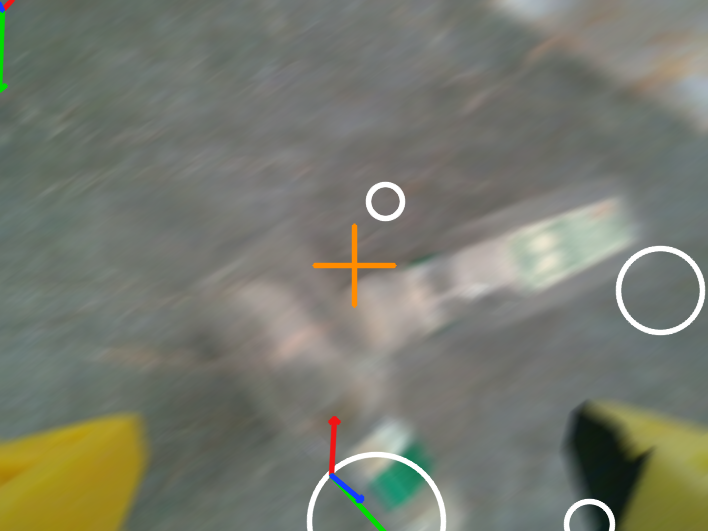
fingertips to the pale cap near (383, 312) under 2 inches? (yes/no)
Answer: no
